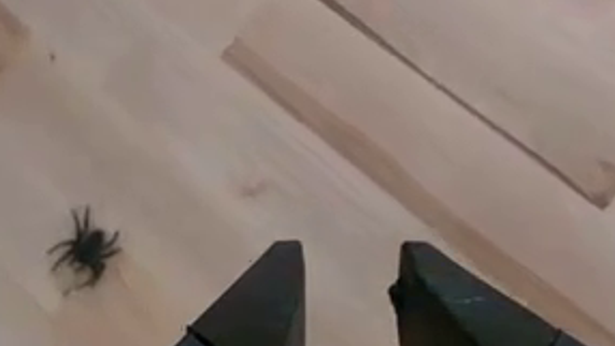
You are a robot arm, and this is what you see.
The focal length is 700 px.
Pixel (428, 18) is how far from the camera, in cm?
27.6 cm.
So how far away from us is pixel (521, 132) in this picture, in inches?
10.4 in.
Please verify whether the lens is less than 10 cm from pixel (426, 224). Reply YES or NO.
NO.
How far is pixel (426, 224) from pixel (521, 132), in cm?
4.9 cm.
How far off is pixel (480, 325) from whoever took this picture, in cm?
7.9 cm.
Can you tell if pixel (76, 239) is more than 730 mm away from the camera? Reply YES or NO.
NO.
